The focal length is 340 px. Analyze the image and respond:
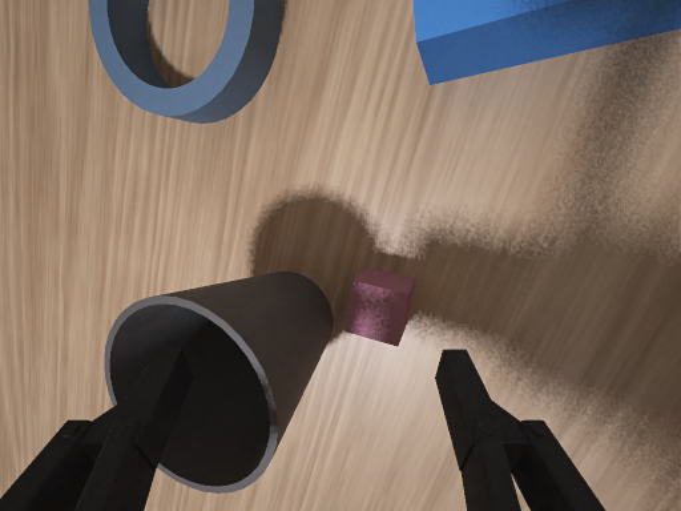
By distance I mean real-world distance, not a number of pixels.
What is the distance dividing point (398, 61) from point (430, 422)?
0.615 ft

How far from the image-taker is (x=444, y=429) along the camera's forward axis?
0.19 metres

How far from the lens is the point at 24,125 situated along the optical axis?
0.25 meters

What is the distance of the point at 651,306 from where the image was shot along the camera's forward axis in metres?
0.14

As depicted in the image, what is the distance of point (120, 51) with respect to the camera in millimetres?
182

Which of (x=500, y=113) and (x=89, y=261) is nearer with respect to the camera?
(x=500, y=113)

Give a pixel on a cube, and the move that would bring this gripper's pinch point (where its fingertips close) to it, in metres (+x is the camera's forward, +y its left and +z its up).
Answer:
(379, 305), offset (0.026, -0.029, 0.019)

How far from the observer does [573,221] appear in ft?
0.49

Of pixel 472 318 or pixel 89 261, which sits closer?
pixel 472 318

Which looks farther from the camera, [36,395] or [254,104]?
[36,395]

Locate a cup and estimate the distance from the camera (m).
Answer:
[222,374], 0.182 m

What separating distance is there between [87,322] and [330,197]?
0.758ft

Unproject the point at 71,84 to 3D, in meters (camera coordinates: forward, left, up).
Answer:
(0.227, 0.180, 0.114)

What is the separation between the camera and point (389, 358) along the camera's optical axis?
19.0 cm

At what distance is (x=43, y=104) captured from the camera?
0.24 meters

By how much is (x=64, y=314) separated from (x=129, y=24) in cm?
22.6

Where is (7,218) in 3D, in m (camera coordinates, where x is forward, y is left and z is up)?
(0.278, 0.273, 0.030)

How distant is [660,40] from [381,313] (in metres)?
0.15

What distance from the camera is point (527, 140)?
0.485ft
